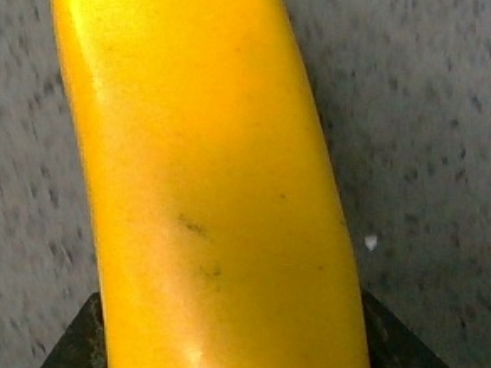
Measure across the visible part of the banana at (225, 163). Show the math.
True span ~ 2.9 cm
Edge pixels: (86, 179), (326, 153)
Span in the image = sqrt((326 - 86)**2 + (179 - 153)**2) = 241 px
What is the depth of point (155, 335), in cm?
7.2
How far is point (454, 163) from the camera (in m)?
0.136
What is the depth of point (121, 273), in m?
0.076
